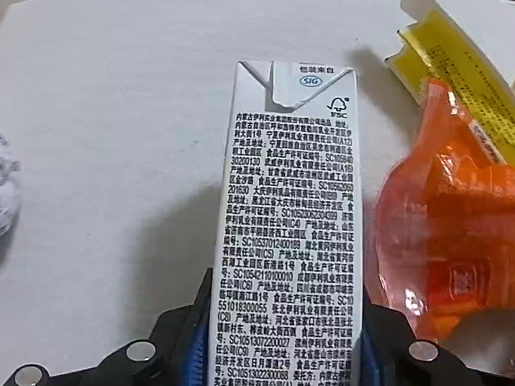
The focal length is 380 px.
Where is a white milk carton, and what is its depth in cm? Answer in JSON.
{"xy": [292, 216], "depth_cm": 9.4}
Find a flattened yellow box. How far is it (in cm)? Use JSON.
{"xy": [475, 85], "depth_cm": 17.0}
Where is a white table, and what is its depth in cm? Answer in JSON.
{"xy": [133, 67], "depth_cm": 19.5}
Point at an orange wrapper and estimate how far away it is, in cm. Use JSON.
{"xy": [481, 241], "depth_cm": 13.9}
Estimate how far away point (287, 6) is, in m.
0.230
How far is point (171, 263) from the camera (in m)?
0.156
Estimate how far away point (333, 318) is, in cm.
8.7
